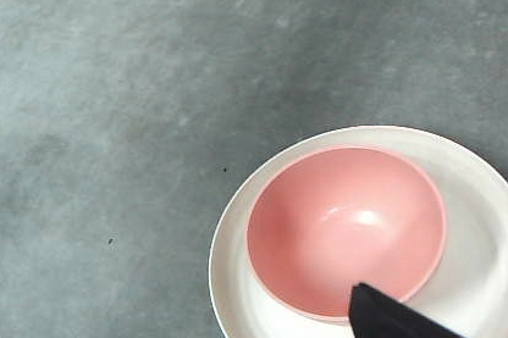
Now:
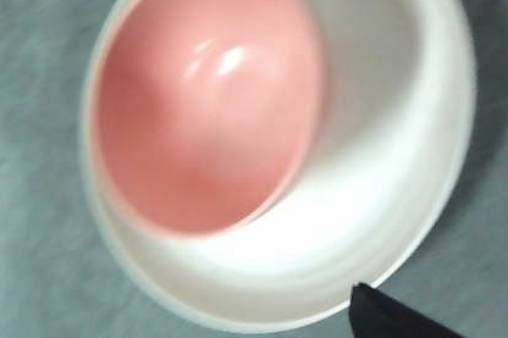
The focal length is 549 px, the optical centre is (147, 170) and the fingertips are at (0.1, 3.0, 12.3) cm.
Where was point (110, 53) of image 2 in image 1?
[274, 181]
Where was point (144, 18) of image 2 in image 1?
[306, 169]
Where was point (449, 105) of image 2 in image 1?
out of view
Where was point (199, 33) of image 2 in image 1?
[338, 194]
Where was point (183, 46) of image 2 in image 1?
[323, 200]
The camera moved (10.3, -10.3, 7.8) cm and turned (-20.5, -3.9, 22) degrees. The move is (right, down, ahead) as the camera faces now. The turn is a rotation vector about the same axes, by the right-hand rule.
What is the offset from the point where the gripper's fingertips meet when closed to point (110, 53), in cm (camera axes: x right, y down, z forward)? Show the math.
Match in image 1: (274, 181)
Lens distortion: small
Without the rotation = (274, 181) rotated by (20.5, 3.9, -22) degrees = (279, -82)
Shift in x = 279 - 110 = 169 px
Pixels from centre = 279 - 147 = 132 px
Depth = (focal length * move right - pixels from centre * move ahead) / shift = (549 * 10.3 - 132 * 7.8) / 169 = (5654.7 - 1029.6) / 169 = 4625.1 / 169 = 27.4 cm
Right of the camera = (x - centre x) * depth / focal length = (110 - 147) * 27.4 / 549 = -1.8 cm
Down from the camera = (y - centre y) * depth / focal length = (53 - 170) * 27.4 / 549 = -5.8 cm
From the fingertips = (right, down, depth) - fingertips = (-1.8, -5.8, 27.4) - (0.1, 3.0, 12.3) = (-1.9, -8.8, 15.1) cm
Would the fingertips close on that exact spot? no
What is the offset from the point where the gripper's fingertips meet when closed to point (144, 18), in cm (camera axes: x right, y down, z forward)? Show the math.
Match in image 1: (306, 169)
Lens distortion: small
Without the rotation = (306, 169) rotated by (20.5, 3.9, -22) degrees = (309, -111)
Shift in x = 309 - 144 = 165 px
Pixels from centre = 309 - 147 = 162 px
Depth = (focal length * move right - pixels from centre * move ahead) / shift = (549 * 10.3 - 162 * 7.8) / 165 = (5654.7 - 1263.6) / 165 = 4391.1 / 165 = 26.6 cm
Right of the camera = (x - centre x) * depth / focal length = (144 - 147) * 26.6 / 549 = -0.1 cm
Down from the camera = (y - centre y) * depth / focal length = (18 - 170) * 26.6 / 549 = -7.4 cm
From the fingertips = (right, down, depth) - fingertips = (-0.1, -7.4, 26.6) - (0.1, 3.0, 12.3) = (-0.2, -10.4, 14.3) cm
Would the fingertips close on that exact spot? no
